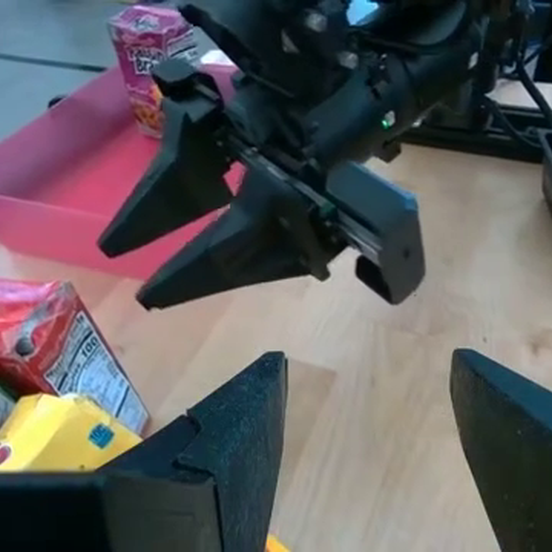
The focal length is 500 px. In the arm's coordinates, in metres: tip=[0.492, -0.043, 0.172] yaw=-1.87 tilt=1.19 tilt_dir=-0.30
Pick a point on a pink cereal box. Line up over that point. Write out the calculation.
Pink cereal box: at (151, 29)
Where the gripper would land: below the picture
Error right in the picture ~ -0.162 m
Error up in the picture ~ 0.412 m
Picture right, in the arm's axes = (cos(yaw), sin(yaw)) = (cos(-1.87), sin(-1.87)) = (-0.295, -0.956)
Picture up, in the arm's axes = (-sin(yaw), cos(yaw)) = (0.956, -0.295)
Move = error right * picture right + error up * picture up = -0.162 * (-0.295, -0.956) + 0.412 * (0.956, -0.295) = (0.442, 0.033) m
New position = tip + move = (0.492, -0.043) + (0.442, 0.033) = (0.934, -0.010) m
Distance to move = sqrt(0.442**2 + 0.033**2) = 0.443 m
Lined up already (within 0.02 m)? 0.443 >= 0.02, so no
